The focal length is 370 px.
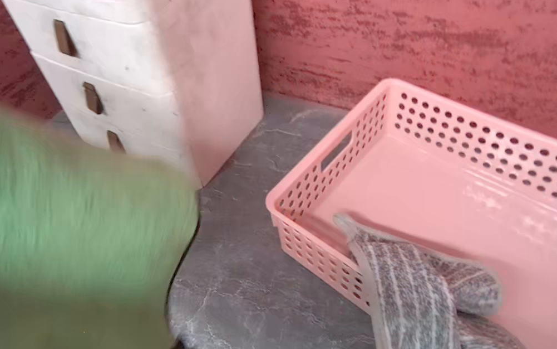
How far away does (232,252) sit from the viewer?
45.9 centimetres

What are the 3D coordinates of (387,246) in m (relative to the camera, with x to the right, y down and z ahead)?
(0.098, 0.063, 0.355)

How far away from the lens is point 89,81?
47.2cm

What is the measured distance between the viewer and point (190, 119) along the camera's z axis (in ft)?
1.528

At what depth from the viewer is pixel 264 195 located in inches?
20.40

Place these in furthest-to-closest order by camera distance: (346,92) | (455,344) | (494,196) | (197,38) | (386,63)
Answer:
(346,92) > (386,63) > (494,196) > (197,38) > (455,344)

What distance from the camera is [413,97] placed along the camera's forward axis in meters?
0.511

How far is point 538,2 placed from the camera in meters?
0.441

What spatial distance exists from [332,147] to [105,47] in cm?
28.1

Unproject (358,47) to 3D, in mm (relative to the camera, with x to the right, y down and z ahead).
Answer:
(111, -168, 565)

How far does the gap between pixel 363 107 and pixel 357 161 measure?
7.5 centimetres

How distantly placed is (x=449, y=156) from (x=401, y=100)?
92mm

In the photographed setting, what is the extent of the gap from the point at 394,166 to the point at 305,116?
0.164 m

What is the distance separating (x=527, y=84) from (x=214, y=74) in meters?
0.386

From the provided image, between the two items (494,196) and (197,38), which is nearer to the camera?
(197,38)

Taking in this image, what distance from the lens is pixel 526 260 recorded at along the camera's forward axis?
42.6 centimetres

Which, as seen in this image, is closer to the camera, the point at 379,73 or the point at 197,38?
the point at 197,38

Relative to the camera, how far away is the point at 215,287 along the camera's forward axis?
429mm

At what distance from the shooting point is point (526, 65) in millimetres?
486

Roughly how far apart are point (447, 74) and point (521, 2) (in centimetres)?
10.6

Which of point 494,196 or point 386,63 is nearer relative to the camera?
point 494,196

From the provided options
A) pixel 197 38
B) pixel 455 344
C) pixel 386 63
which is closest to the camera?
pixel 455 344

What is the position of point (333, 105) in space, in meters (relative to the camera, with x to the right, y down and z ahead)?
(0.089, -0.107, 0.658)
